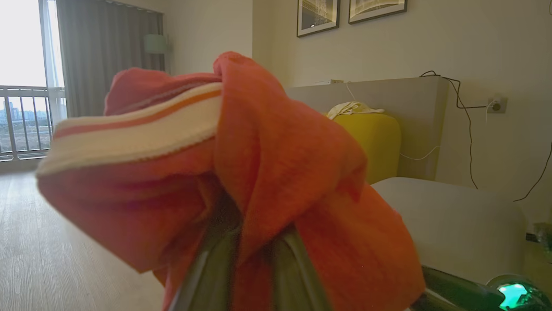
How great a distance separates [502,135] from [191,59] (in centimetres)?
308.3

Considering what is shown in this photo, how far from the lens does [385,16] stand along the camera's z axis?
1.85 metres

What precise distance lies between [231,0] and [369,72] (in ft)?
5.26

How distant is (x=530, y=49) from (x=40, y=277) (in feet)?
8.30

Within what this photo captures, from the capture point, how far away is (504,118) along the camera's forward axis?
4.682ft

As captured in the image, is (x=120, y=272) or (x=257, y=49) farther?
(x=257, y=49)

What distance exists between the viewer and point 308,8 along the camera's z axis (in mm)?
2267

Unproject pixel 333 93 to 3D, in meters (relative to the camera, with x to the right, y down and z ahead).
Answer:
(0.408, -0.441, 1.861)

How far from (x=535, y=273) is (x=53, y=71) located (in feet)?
14.44

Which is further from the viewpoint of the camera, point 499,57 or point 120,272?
point 499,57

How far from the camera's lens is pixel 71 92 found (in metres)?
2.86

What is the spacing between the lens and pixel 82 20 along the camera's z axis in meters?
2.86

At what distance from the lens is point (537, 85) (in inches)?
52.12

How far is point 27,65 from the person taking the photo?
2.62 m

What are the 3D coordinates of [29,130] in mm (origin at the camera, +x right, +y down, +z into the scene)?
(-2842, -287, 2700)

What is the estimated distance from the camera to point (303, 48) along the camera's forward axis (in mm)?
2349

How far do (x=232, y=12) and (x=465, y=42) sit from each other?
79.60 inches

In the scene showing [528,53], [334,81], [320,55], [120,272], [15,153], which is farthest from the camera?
[15,153]

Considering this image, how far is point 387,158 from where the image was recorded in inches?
57.89

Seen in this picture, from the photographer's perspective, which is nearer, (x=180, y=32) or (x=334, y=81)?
(x=334, y=81)

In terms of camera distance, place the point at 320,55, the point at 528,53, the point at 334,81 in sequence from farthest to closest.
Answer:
the point at 320,55, the point at 334,81, the point at 528,53

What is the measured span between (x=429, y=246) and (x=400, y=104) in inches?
46.26

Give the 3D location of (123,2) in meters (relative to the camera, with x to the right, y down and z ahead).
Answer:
(-1.943, -1.955, 3.093)
